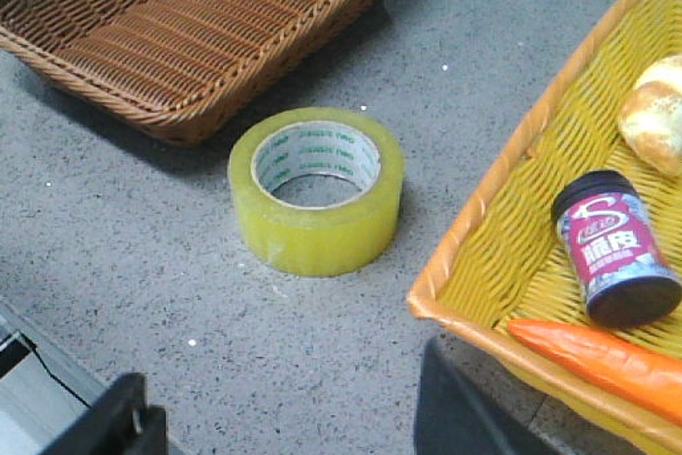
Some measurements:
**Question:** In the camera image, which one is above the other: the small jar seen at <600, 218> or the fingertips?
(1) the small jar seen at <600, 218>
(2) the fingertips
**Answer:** (1)

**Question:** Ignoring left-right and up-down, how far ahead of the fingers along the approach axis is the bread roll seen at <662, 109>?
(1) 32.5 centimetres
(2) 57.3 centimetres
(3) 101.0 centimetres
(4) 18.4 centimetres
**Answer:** (1)

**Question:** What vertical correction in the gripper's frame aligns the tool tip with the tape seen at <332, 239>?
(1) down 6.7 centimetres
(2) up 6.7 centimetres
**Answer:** (1)

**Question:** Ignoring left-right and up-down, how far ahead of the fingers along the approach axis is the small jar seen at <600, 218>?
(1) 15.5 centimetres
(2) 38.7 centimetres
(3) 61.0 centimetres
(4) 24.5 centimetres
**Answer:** (4)

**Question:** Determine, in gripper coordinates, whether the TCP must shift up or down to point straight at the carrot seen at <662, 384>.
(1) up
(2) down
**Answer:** (2)

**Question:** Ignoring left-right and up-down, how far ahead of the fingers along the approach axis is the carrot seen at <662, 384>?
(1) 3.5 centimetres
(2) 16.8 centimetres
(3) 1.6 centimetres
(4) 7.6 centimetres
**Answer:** (2)

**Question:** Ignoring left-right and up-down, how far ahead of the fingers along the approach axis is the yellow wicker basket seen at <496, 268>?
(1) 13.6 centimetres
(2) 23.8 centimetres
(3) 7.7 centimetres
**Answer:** (2)

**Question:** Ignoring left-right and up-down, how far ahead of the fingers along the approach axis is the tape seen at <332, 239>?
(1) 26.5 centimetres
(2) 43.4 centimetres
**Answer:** (1)

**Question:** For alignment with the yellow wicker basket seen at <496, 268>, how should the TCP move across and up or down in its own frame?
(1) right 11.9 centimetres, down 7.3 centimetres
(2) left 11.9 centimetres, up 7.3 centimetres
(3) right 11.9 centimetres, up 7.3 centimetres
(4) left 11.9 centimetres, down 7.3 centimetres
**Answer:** (1)

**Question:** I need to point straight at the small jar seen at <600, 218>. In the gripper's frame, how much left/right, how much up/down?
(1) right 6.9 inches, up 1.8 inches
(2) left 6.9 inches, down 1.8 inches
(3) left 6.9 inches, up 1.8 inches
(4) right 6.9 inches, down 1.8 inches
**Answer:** (4)

